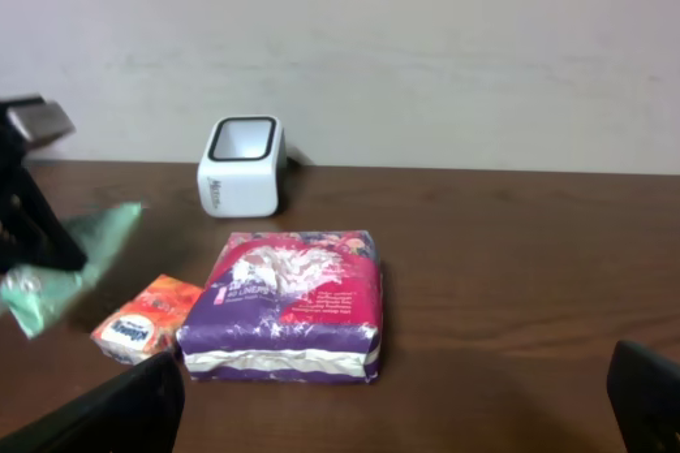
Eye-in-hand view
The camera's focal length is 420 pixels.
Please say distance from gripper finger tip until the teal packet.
29.3 centimetres
